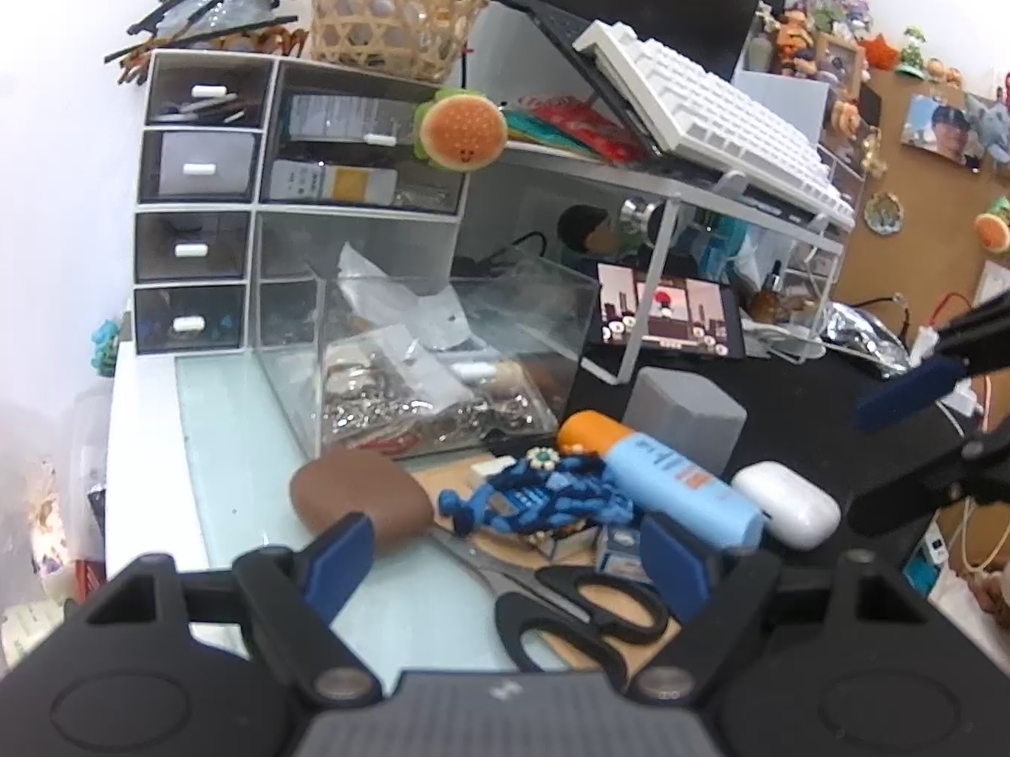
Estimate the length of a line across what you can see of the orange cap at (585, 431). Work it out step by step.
Real size ≈ 3.2 cm
Edge pixels: (560, 428), (624, 437)
Size in pixels = sqrt((624 - 560)^2 + (437 - 428)^2) = 65 px
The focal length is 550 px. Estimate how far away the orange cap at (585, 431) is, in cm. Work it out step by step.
Distance = focal length * real size / size in pixels = 550 * 3.2 / 65 = 27.1 cm
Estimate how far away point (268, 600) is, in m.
0.079
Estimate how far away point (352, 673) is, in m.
0.060
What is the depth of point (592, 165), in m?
0.384
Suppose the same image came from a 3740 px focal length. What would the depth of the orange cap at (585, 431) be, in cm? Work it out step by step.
Distance = focal length * real size / size in pixels = 3740 * 3.2 / 65 = 184.1 cm
